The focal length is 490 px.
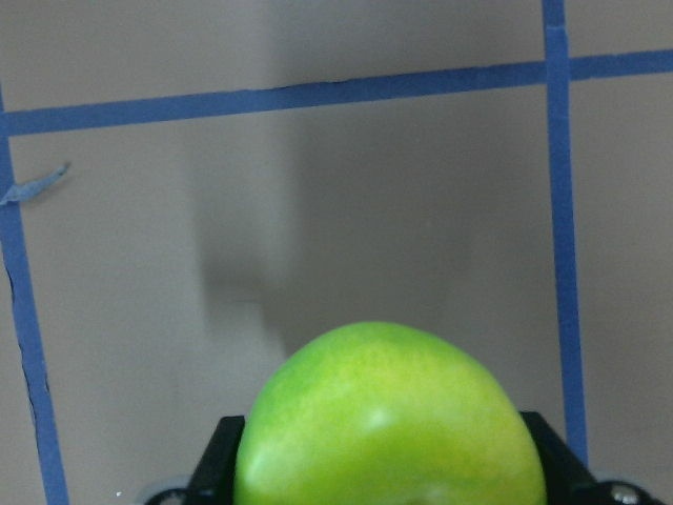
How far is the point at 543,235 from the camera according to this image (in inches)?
8.56

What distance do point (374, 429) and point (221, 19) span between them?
0.17 metres

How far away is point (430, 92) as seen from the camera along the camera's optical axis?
0.684 feet

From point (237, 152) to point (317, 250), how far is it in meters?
0.05

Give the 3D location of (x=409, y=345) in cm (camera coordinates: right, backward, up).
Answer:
(1.8, -12.8, -2.4)

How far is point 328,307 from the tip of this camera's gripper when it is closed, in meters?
0.07

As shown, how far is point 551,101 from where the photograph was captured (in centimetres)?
21.2

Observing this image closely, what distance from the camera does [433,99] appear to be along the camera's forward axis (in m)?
0.21

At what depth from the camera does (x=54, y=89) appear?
20.0 cm

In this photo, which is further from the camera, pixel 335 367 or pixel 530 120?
pixel 530 120

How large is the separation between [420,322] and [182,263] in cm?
10.8

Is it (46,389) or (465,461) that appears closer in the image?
(465,461)

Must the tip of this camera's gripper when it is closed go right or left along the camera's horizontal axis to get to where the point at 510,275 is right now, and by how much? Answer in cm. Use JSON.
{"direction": "right", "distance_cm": 6.4}

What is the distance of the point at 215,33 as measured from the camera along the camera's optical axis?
201 millimetres

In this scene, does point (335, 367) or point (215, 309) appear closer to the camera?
point (335, 367)

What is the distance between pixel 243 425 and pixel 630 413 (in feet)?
0.62

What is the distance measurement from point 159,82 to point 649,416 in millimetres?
267

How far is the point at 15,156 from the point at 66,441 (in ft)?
0.41

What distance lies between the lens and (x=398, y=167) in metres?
0.21

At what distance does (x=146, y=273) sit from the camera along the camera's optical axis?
0.689ft

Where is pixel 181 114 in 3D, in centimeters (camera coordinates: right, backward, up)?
(-6.6, -20.4, 5.9)

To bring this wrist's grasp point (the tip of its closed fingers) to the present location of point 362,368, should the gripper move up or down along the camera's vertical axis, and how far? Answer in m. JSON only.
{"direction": "up", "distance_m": 0.029}

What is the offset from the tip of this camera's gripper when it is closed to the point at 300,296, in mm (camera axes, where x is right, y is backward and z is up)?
(-30, -54, 39)

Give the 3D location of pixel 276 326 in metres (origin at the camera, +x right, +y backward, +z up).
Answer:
(-0.028, -0.215, -0.032)

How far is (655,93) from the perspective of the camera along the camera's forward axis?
214 millimetres
